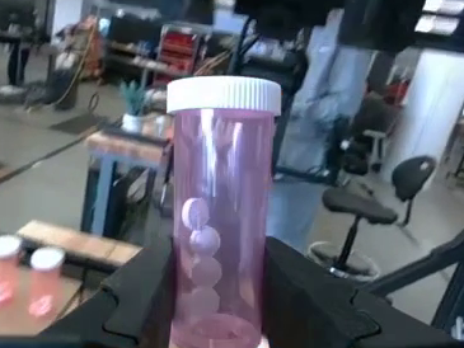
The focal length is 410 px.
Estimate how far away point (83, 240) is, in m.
0.847
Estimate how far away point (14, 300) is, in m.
0.395
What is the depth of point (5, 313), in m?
0.376
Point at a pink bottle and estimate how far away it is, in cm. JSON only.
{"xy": [225, 107], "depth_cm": 9.4}
